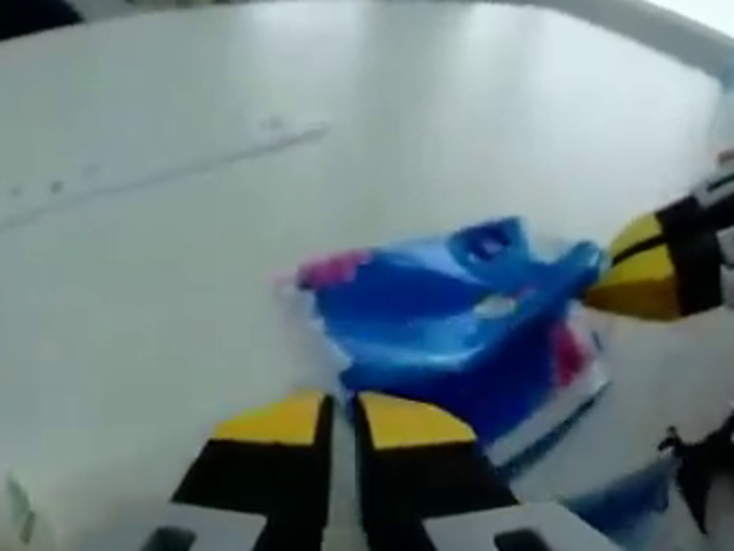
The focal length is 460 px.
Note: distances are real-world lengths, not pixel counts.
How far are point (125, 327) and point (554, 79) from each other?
0.703 metres

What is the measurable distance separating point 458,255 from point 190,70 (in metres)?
0.433

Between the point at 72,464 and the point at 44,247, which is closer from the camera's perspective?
the point at 72,464

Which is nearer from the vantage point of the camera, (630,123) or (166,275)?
(166,275)

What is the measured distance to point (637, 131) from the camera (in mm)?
532

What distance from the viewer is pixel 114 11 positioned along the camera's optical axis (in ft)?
6.986

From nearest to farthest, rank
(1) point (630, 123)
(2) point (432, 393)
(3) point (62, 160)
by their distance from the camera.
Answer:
(2) point (432, 393) < (3) point (62, 160) < (1) point (630, 123)

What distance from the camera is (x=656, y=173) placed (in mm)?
435

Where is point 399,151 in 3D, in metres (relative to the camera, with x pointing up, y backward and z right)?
(0.104, -0.380, 0.028)

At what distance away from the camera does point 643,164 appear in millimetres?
446

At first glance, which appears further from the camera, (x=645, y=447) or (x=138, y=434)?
(x=645, y=447)

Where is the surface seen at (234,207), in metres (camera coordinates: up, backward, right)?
(0.043, -0.290, -0.086)

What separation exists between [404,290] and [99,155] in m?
0.283

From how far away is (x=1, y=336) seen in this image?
18.0 cm

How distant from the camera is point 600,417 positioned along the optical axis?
20.4 centimetres

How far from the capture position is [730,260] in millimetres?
138

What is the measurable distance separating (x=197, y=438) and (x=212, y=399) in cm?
2.0

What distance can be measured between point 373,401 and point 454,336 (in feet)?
0.184

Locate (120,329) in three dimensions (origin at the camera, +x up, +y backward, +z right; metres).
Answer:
(-0.031, -0.204, -0.119)

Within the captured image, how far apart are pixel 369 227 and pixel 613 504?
0.215 meters

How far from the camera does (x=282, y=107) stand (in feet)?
1.378

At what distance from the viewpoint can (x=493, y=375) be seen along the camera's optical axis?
0.157 metres

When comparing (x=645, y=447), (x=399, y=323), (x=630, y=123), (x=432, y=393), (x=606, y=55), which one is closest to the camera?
(x=432, y=393)
